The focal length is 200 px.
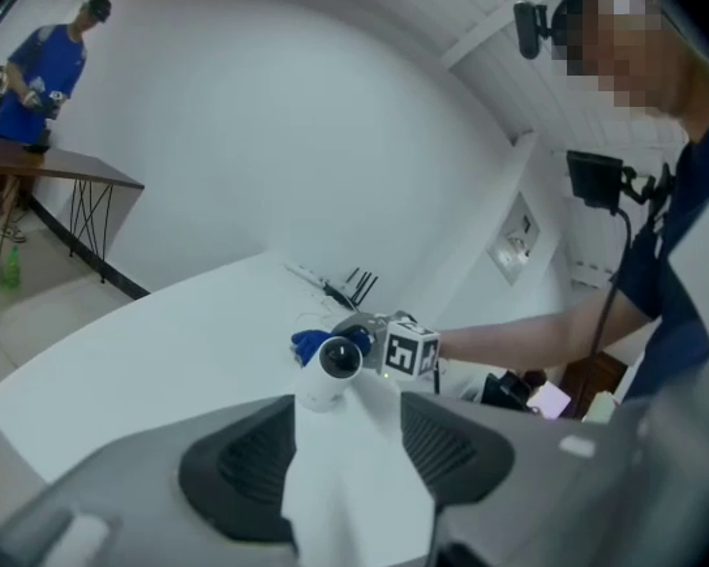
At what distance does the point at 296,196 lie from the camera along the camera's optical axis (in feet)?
3.329

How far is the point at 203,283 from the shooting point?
1.166 ft

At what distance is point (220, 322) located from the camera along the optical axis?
11.43 inches

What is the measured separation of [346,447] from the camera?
0.210 metres

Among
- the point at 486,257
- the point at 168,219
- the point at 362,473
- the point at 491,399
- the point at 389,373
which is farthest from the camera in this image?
the point at 491,399

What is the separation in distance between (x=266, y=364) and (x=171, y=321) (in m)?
0.160

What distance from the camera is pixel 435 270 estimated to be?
1.352 meters

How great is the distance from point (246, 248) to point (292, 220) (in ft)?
0.991

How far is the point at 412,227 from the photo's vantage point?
123.3cm

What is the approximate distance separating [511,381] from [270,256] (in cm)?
201.4

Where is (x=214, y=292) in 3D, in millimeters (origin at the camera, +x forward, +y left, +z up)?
(355, 295, -16)

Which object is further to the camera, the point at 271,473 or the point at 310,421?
the point at 310,421

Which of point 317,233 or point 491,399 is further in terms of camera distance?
point 491,399

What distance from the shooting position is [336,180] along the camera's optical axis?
1.049m

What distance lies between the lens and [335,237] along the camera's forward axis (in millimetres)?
1129

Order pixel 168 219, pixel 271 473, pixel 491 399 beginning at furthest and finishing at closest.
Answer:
pixel 491 399 → pixel 168 219 → pixel 271 473

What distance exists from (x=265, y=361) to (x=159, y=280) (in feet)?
4.034

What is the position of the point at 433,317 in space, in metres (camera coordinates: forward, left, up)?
(1.215, -0.510, -0.213)

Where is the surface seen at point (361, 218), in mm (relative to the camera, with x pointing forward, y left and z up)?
(1139, -45, 386)

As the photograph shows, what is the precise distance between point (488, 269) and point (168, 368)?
1.551 meters

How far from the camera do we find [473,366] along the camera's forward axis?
4.789ft

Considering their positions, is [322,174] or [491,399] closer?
[322,174]

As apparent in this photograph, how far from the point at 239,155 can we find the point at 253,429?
1255mm
